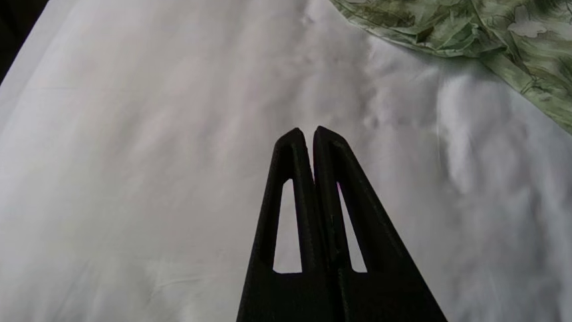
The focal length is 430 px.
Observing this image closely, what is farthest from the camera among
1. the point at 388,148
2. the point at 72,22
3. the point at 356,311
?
the point at 72,22

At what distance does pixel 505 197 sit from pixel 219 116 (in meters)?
0.23

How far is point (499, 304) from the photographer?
0.29 meters

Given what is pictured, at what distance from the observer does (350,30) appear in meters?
0.44

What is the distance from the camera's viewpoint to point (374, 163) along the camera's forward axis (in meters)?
0.35

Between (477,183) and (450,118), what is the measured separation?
0.07 m

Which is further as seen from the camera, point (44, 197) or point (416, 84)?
point (416, 84)

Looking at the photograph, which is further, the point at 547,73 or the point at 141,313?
the point at 547,73

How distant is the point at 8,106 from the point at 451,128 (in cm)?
38.2

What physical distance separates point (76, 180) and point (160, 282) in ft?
0.35

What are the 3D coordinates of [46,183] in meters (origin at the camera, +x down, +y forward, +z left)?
(0.018, 0.325, 0.185)

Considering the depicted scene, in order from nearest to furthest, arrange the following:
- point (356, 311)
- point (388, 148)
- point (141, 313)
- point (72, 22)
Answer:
point (356, 311), point (141, 313), point (388, 148), point (72, 22)

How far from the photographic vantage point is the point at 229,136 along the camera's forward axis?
13.90 inches

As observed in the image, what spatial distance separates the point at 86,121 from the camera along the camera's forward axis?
14.07 inches

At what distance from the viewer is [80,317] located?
0.27 meters

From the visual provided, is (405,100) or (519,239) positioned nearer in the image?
(519,239)

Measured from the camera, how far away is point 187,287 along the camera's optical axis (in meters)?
0.29

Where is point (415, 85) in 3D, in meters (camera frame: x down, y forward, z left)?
(-0.069, 0.399, -0.118)

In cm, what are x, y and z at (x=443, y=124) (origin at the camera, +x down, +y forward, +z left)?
(-3.1, 37.4, -13.5)

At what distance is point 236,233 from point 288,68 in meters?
0.17

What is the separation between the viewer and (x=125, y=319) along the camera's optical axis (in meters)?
0.28

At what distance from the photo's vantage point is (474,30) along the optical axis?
0.44 meters
